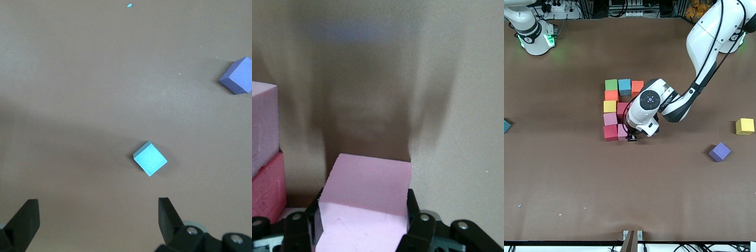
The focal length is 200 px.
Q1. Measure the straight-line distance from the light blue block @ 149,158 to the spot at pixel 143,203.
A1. Straight line: 15.4 centimetres.

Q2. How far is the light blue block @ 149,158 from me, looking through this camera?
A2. Around 51.0 centimetres.

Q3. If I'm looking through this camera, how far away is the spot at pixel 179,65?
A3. It's roughly 54.5 centimetres from the lens.

